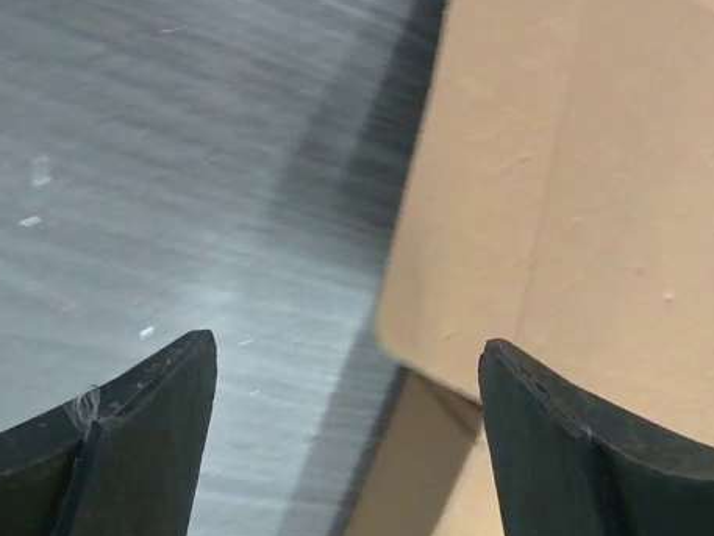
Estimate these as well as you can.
Input: Find the real distance, not the image one, between pixel x=602, y=422 and pixel x=705, y=91.
Output: 21.4 centimeters
Input: What is the Euclidean distance between pixel x=238, y=183 and pixel x=619, y=161?
Output: 14.3 centimeters
Input: From pixel x=147, y=424, how far is pixel x=474, y=382?
Output: 12.2 centimeters
